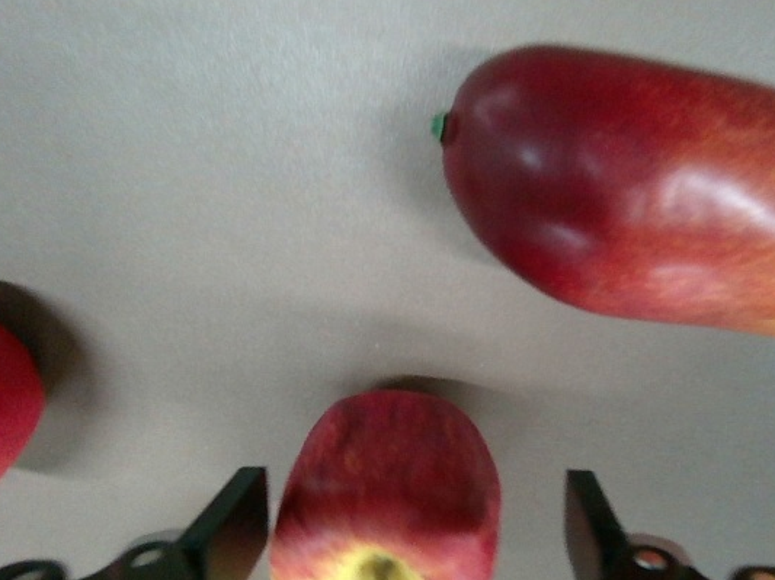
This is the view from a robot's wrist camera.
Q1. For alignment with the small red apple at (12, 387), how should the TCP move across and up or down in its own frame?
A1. left by 134 millimetres, up by 29 millimetres

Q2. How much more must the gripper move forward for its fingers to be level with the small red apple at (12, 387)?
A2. around 21 millimetres

